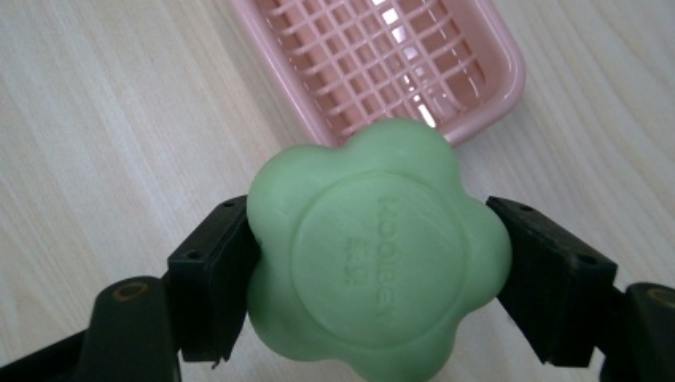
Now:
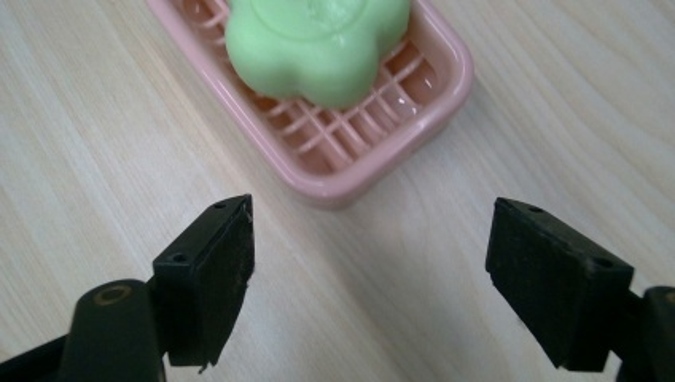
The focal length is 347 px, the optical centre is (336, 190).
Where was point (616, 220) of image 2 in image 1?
[629, 239]
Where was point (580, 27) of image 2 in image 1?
[626, 45]
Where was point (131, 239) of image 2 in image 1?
[160, 204]
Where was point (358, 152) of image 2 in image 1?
hidden
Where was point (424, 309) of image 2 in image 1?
hidden
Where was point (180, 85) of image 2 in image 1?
[220, 55]
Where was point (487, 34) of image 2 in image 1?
[534, 40]
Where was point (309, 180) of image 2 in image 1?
hidden
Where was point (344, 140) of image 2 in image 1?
hidden
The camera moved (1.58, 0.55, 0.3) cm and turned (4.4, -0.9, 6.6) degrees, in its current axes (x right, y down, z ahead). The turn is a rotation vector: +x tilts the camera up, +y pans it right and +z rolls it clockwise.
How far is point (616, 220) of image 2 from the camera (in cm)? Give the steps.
Match in image 1: (629, 239)
Lens distortion: small
Without the rotation = (629, 239) rotated by (-4.4, 0.9, -6.6) degrees = (647, 232)
Disparity in x = 647 - 616 = 31 px
Pixels from centre = 647 - 336 = 311 px
Depth = (focal length × move right - pixels from centre × move ahead) / disparity = (347 × 1.58 - 311 × 0.3) / 31 = (548.26 - 93.3) / 31 = 454.96 / 31 = 14.7 cm
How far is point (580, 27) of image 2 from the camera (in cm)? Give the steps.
Match in image 1: (626, 45)
Lens distortion: small
Without the rotation = (626, 45) rotated by (-4.4, 0.9, -6.6) degrees = (609, 42)
Disparity in x = 609 - 580 = 29 px
Pixels from centre = 609 - 336 = 273 px
Depth = (focal length × move right - pixels from centre × move ahead) / disparity = (347 × 1.58 - 273 × 0.3) / 29 = (548.26 - 81.9) / 29 = 466.36 / 29 = 16.1 cm
